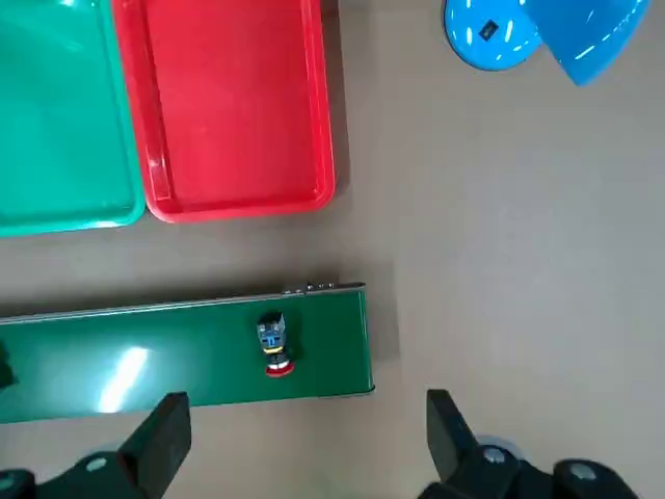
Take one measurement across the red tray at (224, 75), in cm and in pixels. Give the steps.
Physical size ≈ 26.0 cm
Opposite edges: (132, 112), (326, 96)
Size in pixels = √((326 - 132)² + (112 - 96)²) = 195 px
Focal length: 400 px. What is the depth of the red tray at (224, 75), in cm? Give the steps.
Depth = focal length · physical size / size in pixels = 400 · 26.0 / 195 = 53.3 cm
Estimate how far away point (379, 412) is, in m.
0.65
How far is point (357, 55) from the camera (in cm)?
54.4
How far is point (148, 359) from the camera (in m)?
0.56
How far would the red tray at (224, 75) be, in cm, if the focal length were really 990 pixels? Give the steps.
Depth = focal length · physical size / size in pixels = 990 · 26.0 / 195 = 132.0 cm
